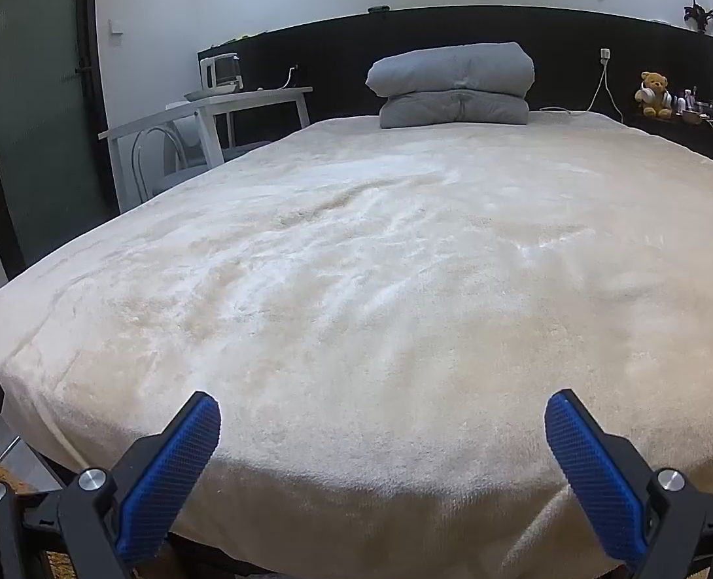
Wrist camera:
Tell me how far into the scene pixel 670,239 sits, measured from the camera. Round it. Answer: 33 cm or so.
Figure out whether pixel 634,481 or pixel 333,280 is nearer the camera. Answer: Pixel 634,481, it seems.
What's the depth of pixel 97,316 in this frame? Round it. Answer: 35 cm or so.
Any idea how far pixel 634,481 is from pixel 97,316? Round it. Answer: Somewhere around 44 cm.
